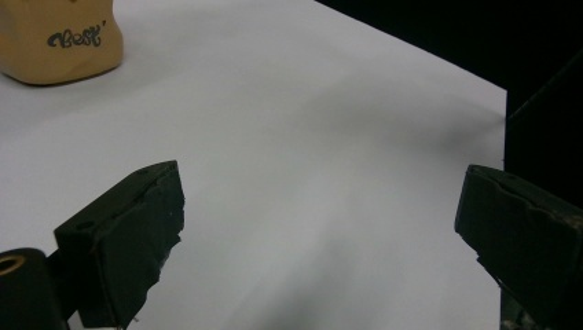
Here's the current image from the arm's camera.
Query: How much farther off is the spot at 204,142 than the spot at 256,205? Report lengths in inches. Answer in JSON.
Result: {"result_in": 1.0}
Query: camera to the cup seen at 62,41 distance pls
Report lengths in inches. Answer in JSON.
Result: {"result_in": 7.5}
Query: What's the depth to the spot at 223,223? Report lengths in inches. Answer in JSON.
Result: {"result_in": 6.4}
